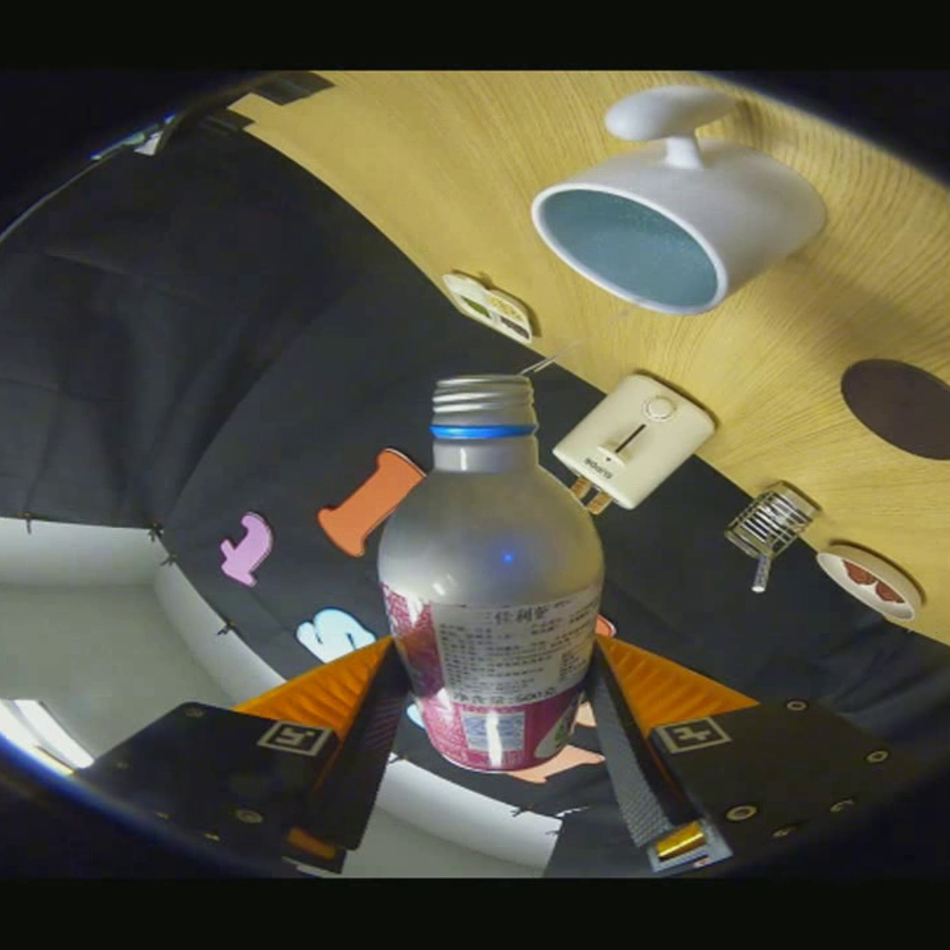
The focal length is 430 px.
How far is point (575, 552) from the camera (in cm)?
10.0
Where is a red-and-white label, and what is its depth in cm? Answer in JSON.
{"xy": [498, 657], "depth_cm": 9.8}
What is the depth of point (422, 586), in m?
0.097
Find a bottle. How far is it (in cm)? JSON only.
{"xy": [491, 562], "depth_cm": 9.3}
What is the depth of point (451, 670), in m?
0.103
